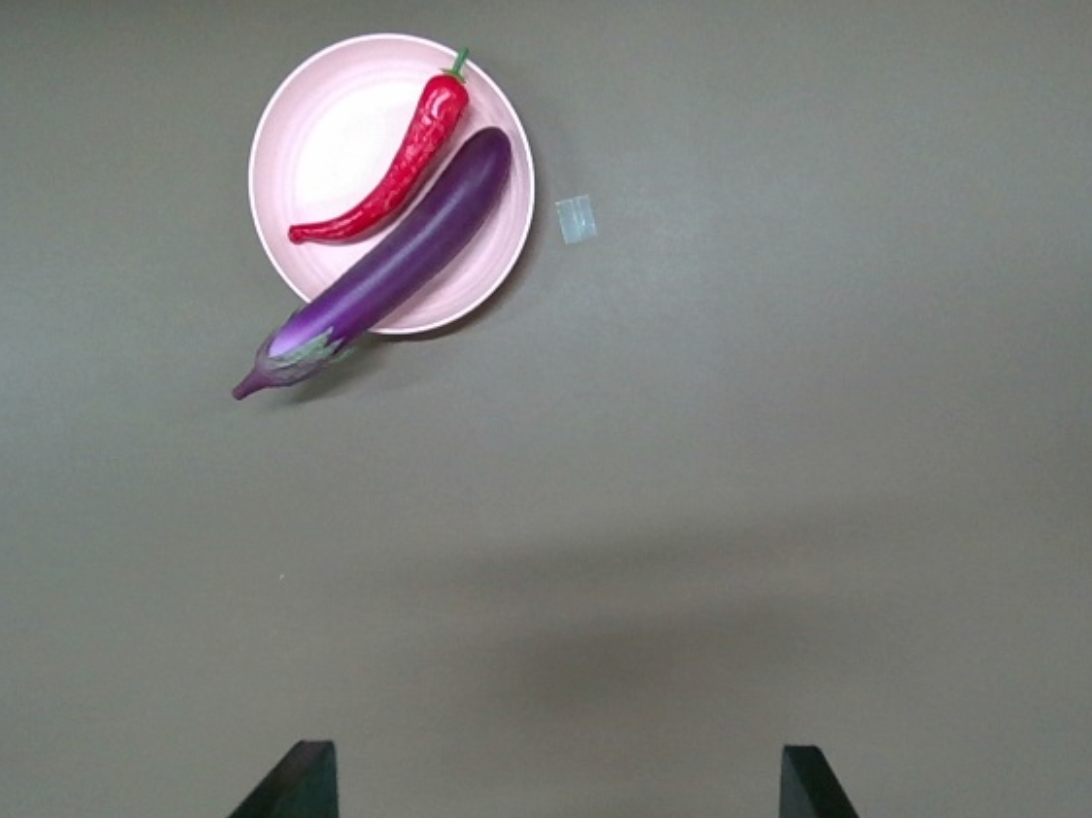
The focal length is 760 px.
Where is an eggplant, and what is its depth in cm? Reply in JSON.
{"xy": [438, 228], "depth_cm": 49.3}
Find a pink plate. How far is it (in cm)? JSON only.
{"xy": [335, 125], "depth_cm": 52.5}
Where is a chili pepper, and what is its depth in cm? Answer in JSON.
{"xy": [442, 102], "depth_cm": 49.3}
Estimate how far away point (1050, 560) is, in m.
0.557
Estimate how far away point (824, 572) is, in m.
0.565
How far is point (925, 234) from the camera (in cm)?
52.8
